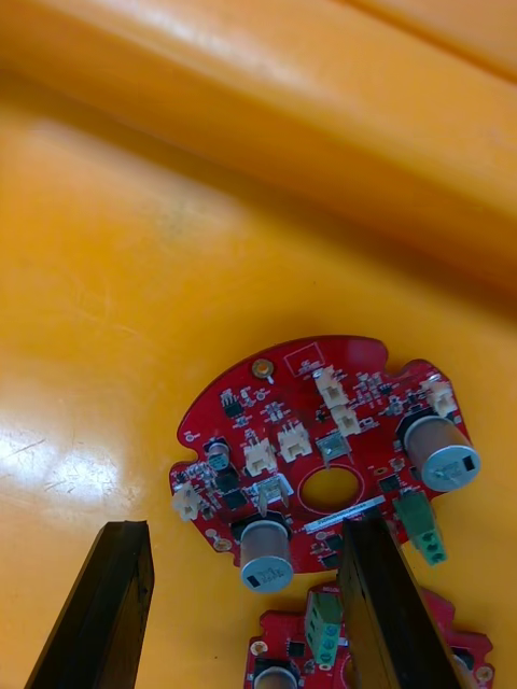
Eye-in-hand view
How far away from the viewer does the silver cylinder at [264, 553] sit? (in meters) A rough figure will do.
Approximately 0.13 meters.
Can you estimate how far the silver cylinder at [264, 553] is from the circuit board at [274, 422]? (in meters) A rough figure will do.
Approximately 0.04 meters.
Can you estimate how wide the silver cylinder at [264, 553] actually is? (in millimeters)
Around 15 millimeters across.
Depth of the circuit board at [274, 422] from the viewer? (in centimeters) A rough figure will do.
About 12 centimeters.
